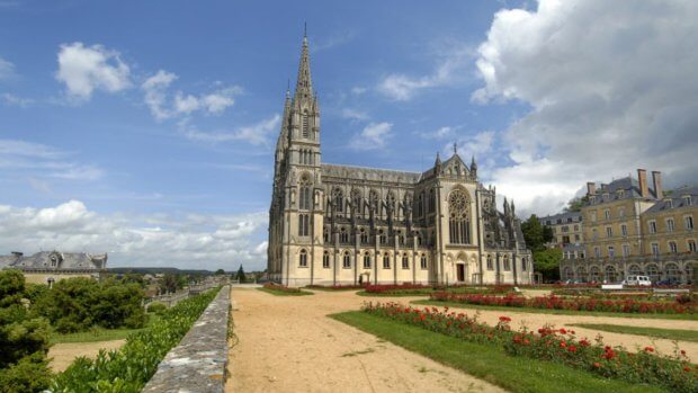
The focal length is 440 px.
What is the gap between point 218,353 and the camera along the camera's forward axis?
654cm

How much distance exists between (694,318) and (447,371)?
17.2m

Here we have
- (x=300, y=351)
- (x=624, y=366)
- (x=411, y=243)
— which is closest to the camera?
(x=624, y=366)

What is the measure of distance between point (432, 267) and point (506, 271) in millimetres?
11983

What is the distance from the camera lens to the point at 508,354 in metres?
11.1

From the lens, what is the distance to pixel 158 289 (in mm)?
74375

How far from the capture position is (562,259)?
71.6 metres

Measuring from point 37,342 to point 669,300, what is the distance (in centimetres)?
3206

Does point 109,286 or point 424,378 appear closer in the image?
point 424,378

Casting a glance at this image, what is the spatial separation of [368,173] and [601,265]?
122 feet

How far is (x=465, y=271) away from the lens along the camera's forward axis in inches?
2522

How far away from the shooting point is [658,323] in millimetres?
18547

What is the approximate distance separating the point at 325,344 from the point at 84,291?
14525 millimetres

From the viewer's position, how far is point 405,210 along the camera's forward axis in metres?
67.7

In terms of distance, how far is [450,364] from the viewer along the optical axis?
10.6 meters

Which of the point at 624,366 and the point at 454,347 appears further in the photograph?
the point at 454,347

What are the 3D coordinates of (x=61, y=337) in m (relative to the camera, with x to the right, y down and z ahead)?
(-12.76, 6.24, 19.33)

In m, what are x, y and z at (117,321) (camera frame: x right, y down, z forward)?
(-11.90, 6.43, 22.41)

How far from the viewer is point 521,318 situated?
804 inches

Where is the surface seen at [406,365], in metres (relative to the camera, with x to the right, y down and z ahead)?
(1.44, 4.20, 10.84)

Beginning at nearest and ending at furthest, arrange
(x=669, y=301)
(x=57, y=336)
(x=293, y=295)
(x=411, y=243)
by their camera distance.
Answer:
(x=57, y=336), (x=669, y=301), (x=293, y=295), (x=411, y=243)

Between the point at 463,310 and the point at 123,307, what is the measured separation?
59.4 feet

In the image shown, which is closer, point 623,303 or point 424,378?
point 424,378
